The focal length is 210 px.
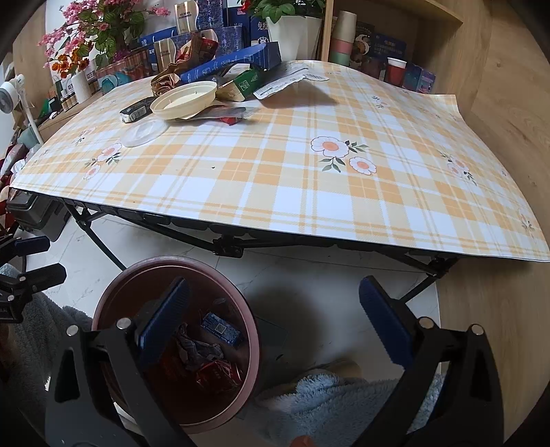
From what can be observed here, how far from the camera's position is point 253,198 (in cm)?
14.9

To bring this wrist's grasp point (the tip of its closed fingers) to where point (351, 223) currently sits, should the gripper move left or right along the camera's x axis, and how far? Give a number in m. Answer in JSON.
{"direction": "right", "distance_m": 0.050}

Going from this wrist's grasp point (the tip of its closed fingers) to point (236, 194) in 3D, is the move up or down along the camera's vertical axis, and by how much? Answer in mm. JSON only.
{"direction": "up", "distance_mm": 55}

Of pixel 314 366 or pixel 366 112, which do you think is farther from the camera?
pixel 314 366

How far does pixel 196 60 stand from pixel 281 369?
714mm

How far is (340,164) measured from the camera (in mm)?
179

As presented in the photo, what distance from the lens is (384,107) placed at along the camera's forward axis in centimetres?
29.7

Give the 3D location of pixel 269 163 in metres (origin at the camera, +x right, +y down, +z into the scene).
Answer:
(-0.005, -0.048, 0.176)

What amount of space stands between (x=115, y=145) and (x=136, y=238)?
0.605m

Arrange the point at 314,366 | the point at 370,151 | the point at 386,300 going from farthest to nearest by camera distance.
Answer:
the point at 314,366 → the point at 370,151 → the point at 386,300

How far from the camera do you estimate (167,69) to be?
26.1 centimetres

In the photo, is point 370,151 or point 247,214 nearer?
point 247,214

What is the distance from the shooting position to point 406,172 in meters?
0.180

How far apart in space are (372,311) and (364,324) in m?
0.563

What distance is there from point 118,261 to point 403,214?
2.326 feet

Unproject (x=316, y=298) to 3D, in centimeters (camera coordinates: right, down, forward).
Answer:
(12.2, 23.2, 59.0)

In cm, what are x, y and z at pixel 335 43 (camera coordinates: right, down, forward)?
(17.5, -51.8, 44.0)

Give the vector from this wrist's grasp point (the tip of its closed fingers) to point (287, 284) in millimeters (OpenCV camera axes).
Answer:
(35, 157, 488)

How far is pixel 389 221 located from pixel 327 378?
246mm

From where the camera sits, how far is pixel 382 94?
35.6 centimetres

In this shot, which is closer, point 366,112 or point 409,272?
point 366,112

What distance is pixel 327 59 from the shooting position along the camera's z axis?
1.509ft

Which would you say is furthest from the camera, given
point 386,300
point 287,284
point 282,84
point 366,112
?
point 287,284

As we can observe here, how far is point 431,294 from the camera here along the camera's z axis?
0.573m

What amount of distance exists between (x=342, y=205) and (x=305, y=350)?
1.660ft

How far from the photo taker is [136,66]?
552mm

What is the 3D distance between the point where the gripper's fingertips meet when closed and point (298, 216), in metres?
0.043
